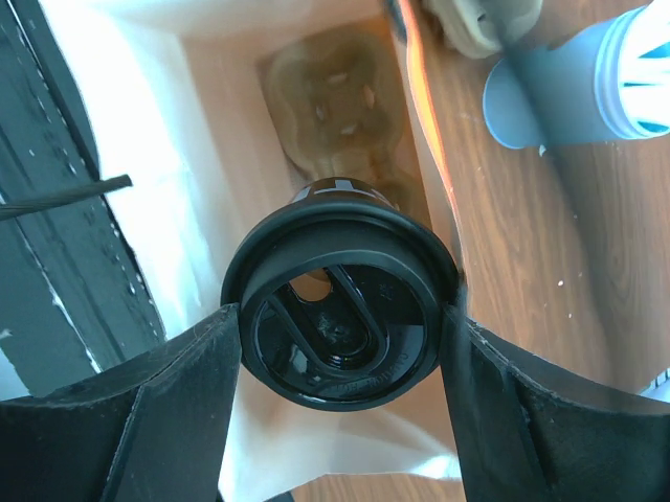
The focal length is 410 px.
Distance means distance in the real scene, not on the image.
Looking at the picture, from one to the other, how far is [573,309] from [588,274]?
5.5 centimetres

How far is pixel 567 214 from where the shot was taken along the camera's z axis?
0.550 meters

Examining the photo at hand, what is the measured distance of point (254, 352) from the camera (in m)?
0.139

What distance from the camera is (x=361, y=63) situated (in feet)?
1.241

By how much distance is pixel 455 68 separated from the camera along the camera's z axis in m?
0.443

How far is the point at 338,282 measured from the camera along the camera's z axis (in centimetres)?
13.3

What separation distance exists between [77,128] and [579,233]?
0.592m

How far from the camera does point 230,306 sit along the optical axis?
132mm

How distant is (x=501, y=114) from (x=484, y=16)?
10.5cm

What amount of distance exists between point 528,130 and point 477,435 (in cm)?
41.7

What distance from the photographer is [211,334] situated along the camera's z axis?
0.349 feet

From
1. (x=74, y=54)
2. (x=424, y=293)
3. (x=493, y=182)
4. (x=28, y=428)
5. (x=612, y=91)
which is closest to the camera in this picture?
(x=28, y=428)

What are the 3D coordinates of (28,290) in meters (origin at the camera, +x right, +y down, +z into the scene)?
(-0.245, 0.026, 0.317)

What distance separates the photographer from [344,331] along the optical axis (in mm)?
144

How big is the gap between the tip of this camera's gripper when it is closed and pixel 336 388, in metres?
0.030

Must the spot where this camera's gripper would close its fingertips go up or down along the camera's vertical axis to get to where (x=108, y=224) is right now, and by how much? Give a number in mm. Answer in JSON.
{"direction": "up", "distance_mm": 45}

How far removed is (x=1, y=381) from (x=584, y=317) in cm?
68.3

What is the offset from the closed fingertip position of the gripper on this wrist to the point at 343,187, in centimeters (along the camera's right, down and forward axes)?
(0.2, -4.5, 1.2)

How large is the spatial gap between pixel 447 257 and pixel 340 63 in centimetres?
30.0

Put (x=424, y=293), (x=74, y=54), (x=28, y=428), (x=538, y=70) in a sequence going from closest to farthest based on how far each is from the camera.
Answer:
(x=28, y=428) < (x=424, y=293) < (x=74, y=54) < (x=538, y=70)

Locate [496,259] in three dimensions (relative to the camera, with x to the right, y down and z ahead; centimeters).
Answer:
(19.1, 0.3, 51.1)

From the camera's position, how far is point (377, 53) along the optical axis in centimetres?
37.2

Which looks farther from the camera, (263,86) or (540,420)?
(263,86)

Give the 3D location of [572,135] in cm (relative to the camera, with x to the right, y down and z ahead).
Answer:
(22.4, -12.0, 40.0)

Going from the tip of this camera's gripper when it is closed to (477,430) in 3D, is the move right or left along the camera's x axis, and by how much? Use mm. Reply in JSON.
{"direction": "right", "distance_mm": 32}

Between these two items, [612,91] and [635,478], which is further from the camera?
[612,91]
